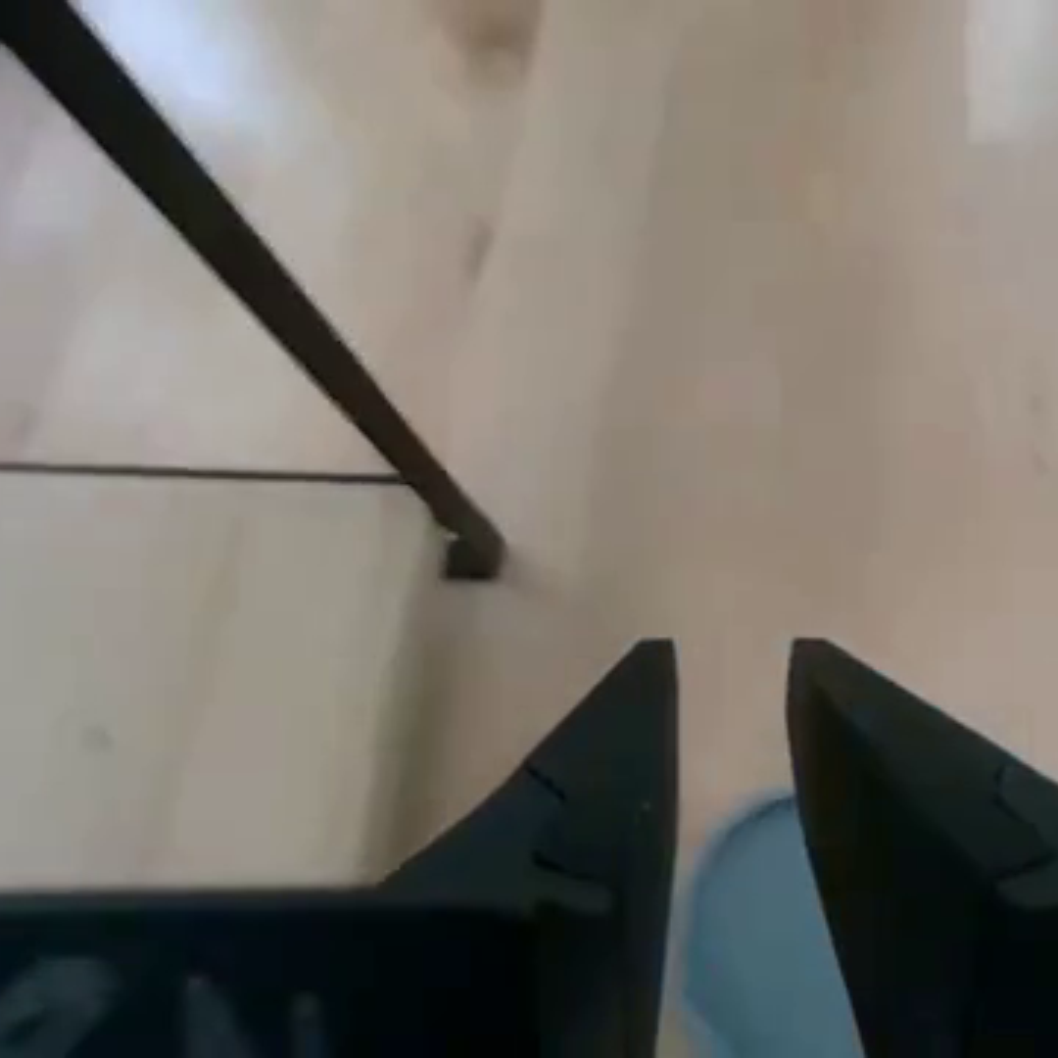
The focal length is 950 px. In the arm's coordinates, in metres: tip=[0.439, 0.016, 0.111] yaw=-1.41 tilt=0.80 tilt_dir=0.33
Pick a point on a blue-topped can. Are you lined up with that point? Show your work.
Blue-topped can: at (750, 918)
Going straight down, the gripper lands at: (794, 823)
Gap right in the picture ~ -0.010 m
Gap up in the picture ~ -0.020 m
Picture right, in the arm's axes = (cos(yaw), sin(yaw)) = (cos(-1.41), sin(-1.41)) = (0.160, -0.987)
Picture up, in the arm's axes = (-sin(yaw), cos(yaw)) = (0.987, 0.160)
Move = gap right * picture right + gap up * picture up = -0.010 * (0.160, -0.987) + (-0.020) * (0.987, 0.160) = (-0.021, 0.007) m
Goal = tip + move = (0.439, 0.016) + (-0.021, 0.007) = (0.418, 0.023) m
Distance to move = sqrt((-0.021)**2 + 0.007**2) = 0.022 m
Lined up (within 0.02 m)? 0.022 >= 0.02, so no
